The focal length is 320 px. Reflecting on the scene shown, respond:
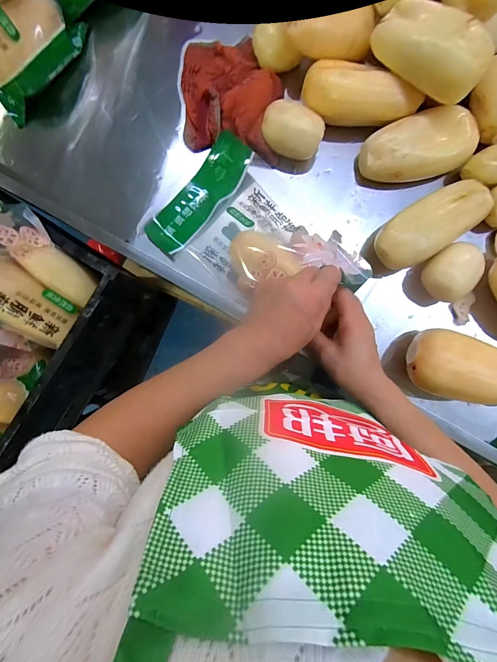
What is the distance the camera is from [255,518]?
16.4cm

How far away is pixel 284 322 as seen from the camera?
321 mm

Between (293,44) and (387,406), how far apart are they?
481 millimetres

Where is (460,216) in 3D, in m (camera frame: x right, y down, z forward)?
(0.280, -0.152, 0.426)

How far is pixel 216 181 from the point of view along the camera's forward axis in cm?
48.4

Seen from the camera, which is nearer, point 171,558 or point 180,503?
point 171,558

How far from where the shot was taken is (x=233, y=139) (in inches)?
18.45

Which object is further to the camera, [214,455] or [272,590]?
[214,455]

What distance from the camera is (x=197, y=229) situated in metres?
0.488

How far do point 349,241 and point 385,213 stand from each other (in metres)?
0.079

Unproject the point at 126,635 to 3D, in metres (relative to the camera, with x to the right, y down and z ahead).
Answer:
(-0.044, 0.109, 0.115)

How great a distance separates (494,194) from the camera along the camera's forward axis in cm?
45.1

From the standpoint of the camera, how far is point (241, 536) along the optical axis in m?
0.158

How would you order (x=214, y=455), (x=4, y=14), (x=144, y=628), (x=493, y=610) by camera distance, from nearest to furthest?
1. (x=144, y=628)
2. (x=493, y=610)
3. (x=214, y=455)
4. (x=4, y=14)

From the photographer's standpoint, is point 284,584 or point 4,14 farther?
point 4,14

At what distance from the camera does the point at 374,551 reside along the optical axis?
0.149 m

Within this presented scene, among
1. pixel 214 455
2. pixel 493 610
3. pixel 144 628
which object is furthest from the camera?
pixel 214 455

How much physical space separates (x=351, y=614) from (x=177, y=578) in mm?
72

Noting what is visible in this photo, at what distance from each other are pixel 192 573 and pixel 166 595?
13 millimetres

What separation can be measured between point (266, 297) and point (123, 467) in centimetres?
20.7

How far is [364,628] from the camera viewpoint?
4.76 inches

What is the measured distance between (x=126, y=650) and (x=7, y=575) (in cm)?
7.9

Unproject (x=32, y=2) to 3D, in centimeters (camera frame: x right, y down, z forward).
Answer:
(-28.8, -43.8, 42.9)
